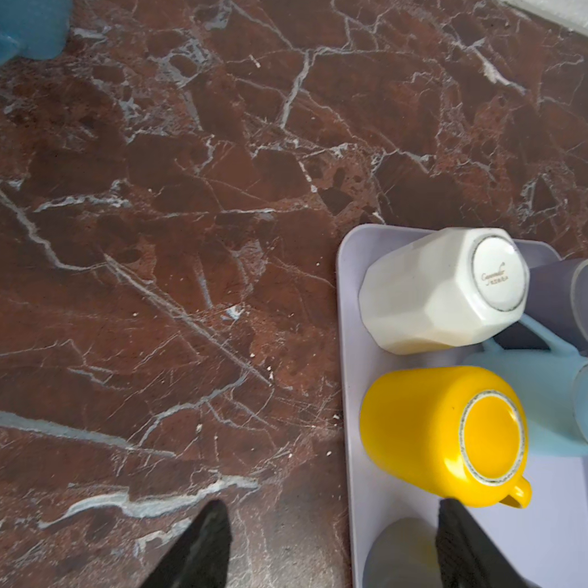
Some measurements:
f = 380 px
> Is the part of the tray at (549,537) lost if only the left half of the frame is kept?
Yes
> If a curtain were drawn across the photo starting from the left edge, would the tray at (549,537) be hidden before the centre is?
No
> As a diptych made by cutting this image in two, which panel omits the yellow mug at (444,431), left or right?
Left
